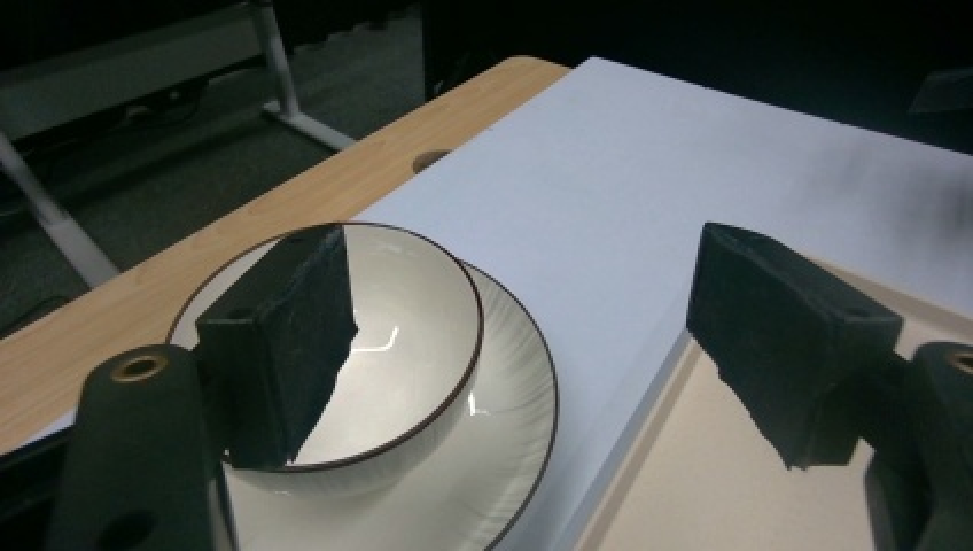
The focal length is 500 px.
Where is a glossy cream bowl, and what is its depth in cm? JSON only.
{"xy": [393, 412], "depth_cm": 23.1}
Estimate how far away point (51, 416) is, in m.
0.255
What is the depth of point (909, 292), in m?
0.281
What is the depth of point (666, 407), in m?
0.233
